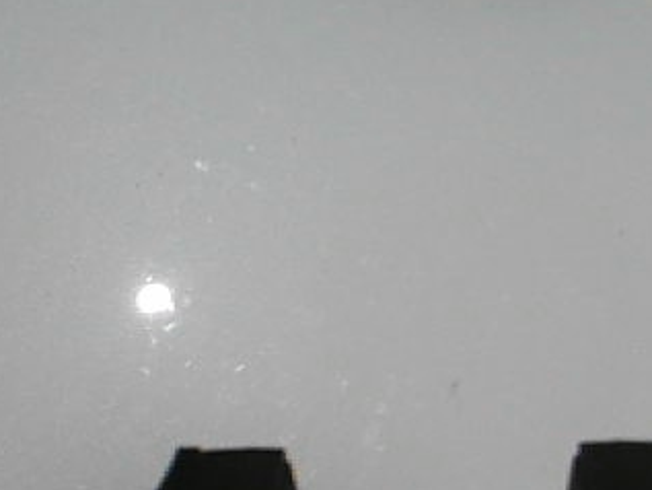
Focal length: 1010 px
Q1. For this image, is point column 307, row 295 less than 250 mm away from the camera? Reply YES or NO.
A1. NO

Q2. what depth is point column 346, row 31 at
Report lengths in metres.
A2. 0.49

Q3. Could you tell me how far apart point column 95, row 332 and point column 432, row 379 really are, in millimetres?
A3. 131

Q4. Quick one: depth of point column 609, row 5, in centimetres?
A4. 50

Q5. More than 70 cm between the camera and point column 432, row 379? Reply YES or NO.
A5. NO

